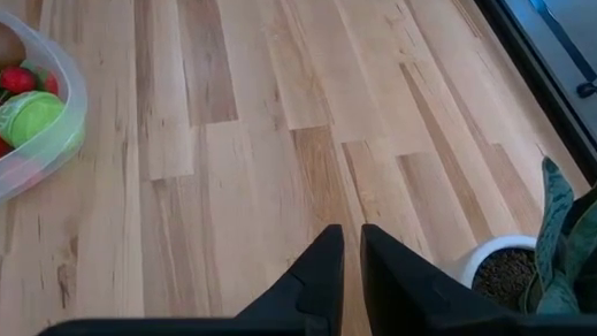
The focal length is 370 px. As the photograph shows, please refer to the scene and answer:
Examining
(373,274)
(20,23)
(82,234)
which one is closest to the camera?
(373,274)

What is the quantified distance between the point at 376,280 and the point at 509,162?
0.33 m

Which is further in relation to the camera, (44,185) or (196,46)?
(196,46)

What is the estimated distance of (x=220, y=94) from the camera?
36.2 centimetres

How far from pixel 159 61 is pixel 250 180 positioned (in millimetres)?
161

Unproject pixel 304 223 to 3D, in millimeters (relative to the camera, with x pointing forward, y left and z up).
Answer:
(303, -5, -45)

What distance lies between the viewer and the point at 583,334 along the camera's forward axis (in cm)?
3.3

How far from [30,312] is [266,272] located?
159mm

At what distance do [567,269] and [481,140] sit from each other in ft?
0.74

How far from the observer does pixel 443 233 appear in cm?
30.7

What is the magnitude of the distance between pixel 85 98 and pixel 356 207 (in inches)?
9.15

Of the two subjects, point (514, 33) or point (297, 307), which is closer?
point (297, 307)

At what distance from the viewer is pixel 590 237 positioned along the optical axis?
0.15 meters

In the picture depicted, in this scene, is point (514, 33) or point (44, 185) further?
point (514, 33)

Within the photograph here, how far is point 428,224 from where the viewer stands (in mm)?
309

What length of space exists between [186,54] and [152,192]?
0.509 feet

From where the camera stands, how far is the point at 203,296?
27.0 centimetres

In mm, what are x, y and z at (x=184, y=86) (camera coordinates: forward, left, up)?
(364, 108, 77)

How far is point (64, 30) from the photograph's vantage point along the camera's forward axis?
388 mm

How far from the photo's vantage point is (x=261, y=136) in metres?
0.34

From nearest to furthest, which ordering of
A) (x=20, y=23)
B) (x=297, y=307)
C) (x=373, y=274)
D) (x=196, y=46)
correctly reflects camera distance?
(x=297, y=307) → (x=373, y=274) → (x=20, y=23) → (x=196, y=46)

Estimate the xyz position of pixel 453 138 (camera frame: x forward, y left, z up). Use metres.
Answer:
(0.357, -0.153, 0.029)

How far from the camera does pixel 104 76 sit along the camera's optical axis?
0.36 meters
